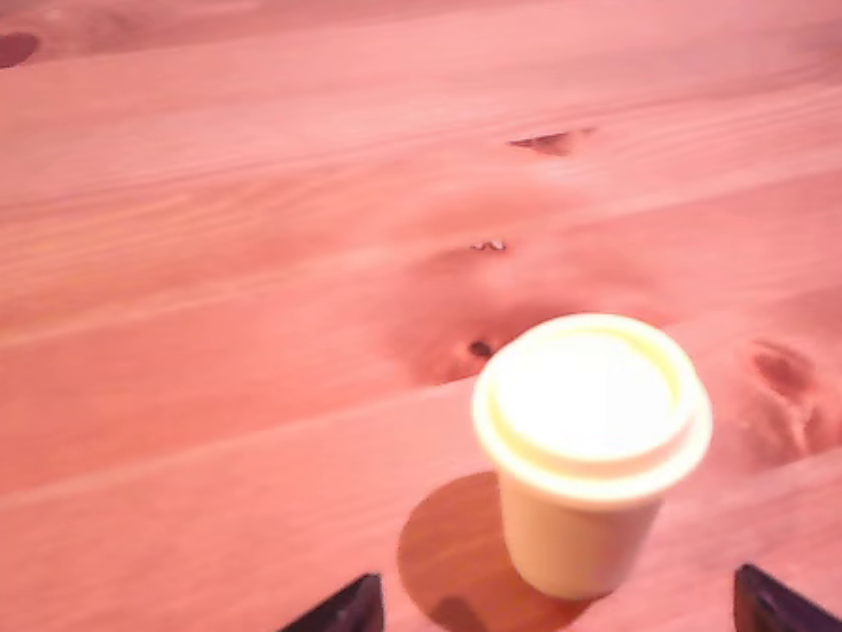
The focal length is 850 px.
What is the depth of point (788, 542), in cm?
16.0
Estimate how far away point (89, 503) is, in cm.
16.0
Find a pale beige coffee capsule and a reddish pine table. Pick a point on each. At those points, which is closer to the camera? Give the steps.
Pale beige coffee capsule: at (589, 448), depth: about 11.5 cm
Reddish pine table: at (198, 326), depth: about 19.4 cm
Comparison: 11.5 < 19.4
Closer to the camera: pale beige coffee capsule
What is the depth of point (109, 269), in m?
0.206
